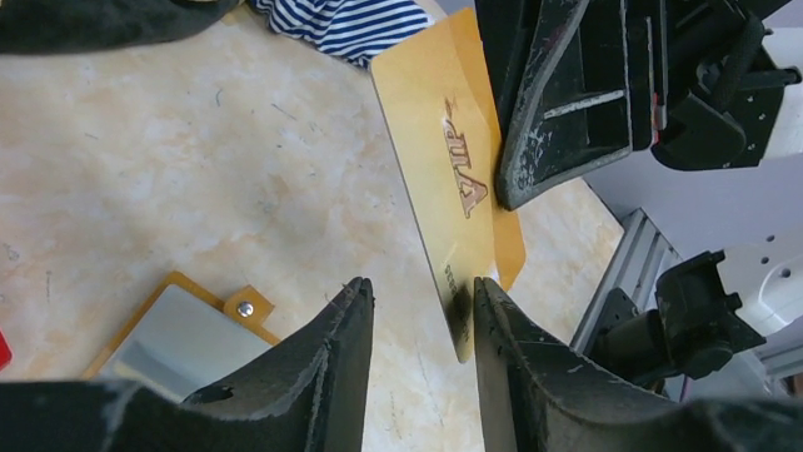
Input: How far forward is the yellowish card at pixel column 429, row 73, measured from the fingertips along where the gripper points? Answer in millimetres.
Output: 31mm
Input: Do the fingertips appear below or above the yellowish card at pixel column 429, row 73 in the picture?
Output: below
